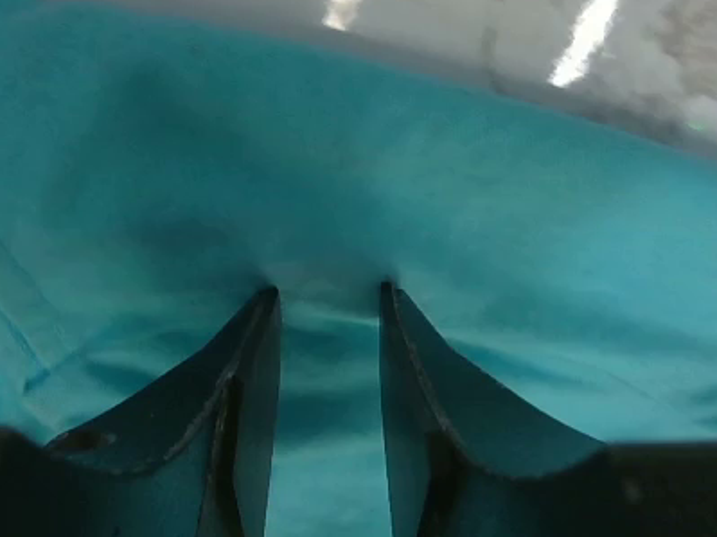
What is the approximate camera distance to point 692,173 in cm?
15.7

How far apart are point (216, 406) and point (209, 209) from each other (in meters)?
0.055

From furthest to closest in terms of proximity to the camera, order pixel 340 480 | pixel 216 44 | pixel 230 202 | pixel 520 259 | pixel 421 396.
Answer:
pixel 340 480, pixel 520 259, pixel 230 202, pixel 216 44, pixel 421 396

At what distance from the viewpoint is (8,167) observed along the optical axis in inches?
4.58

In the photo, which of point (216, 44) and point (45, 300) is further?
point (45, 300)

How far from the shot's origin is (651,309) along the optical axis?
180mm

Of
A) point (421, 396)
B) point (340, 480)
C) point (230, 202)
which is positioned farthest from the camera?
point (340, 480)

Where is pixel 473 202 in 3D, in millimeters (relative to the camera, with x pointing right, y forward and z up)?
(24, 148, 14)

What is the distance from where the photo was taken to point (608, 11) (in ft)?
0.426

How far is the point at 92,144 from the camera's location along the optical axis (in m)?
0.119

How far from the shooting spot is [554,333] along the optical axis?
176 mm

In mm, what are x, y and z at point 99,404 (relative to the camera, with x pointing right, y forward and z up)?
(-56, 153, -30)

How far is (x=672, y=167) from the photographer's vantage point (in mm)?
155

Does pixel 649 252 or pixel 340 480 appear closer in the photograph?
pixel 649 252

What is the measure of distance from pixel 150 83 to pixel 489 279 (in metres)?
0.087

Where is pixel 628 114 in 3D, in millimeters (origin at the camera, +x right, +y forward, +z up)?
(56, 147, 32)

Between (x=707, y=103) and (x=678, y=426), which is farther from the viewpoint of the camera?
(x=678, y=426)

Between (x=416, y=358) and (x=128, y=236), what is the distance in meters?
0.061

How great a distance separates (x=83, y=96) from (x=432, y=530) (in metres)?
0.085

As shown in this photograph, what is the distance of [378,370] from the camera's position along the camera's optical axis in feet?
0.565

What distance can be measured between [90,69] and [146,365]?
67 millimetres

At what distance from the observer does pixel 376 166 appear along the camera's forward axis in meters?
0.136
